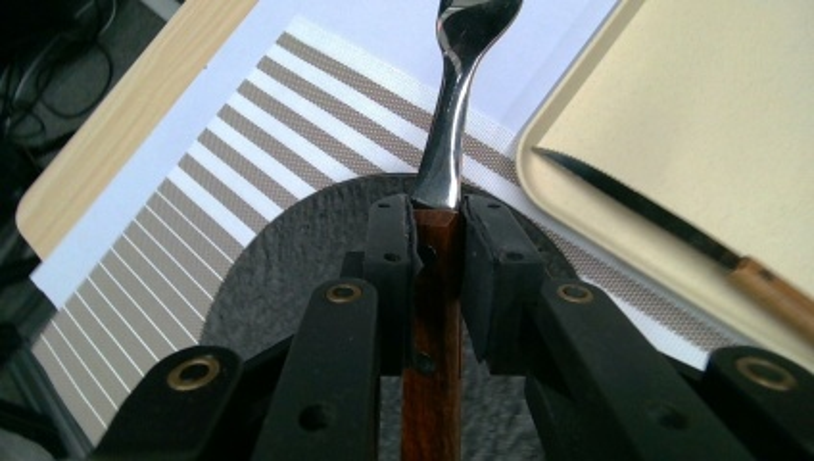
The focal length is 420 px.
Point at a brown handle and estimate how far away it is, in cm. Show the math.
Position in the image: (759, 283)
Edge pixels: (770, 310), (789, 285)
Span in the image = sqrt((789 - 770)**2 + (310 - 285)**2) = 31 px
True span ~ 1.2 cm
Distance from the camera = focal length * true span / span in the image = 420 * 1.2 / 31 = 16.3 cm
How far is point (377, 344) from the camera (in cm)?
6.5
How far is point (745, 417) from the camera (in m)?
0.054
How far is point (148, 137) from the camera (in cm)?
30.7
